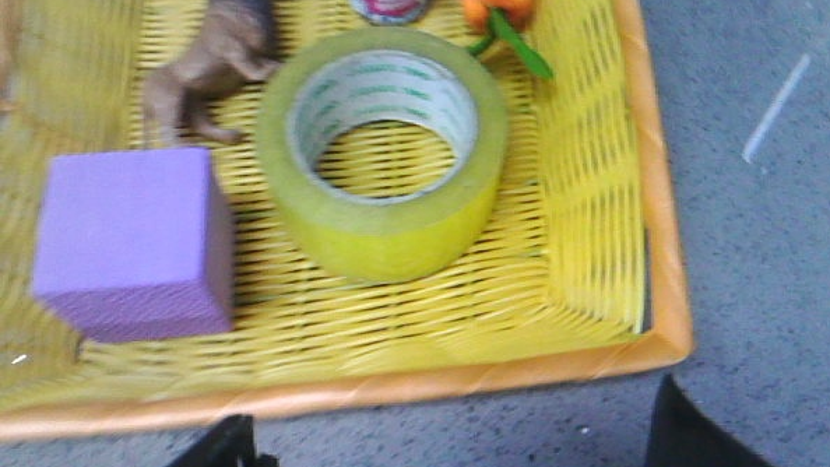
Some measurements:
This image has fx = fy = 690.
1. If I draw an arrow from the gripper to the tape roll, does it point left or right?
left
2. A crop window is centered on the tape roll. To re-center it on the purple sponge block near (134, 234), which way should it slide, right or left?
left
3. Would a small leftward shift of the gripper, as seen by the wrist camera, take it toward or away from the purple sponge block near (134, 234)?
toward
